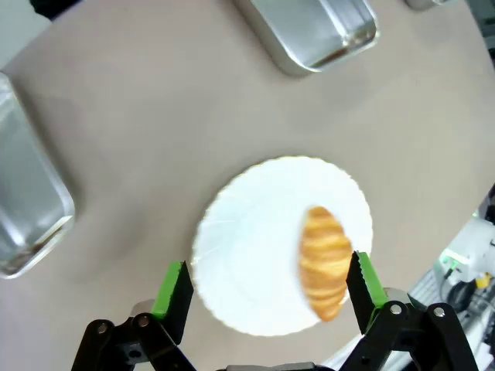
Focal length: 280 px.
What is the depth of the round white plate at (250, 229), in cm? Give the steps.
Real size ≈ 22.1 cm
Edge pixels: (221, 320), (336, 166)
Size in pixels = sqrt((336 - 221)^2 + (320 - 166)^2) = 192 px
Depth = focal length * real size / size in pixels = 280 * 22.1 / 192 = 32.2 cm
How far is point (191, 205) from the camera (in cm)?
29.0
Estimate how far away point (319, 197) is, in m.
0.315
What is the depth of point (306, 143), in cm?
31.2
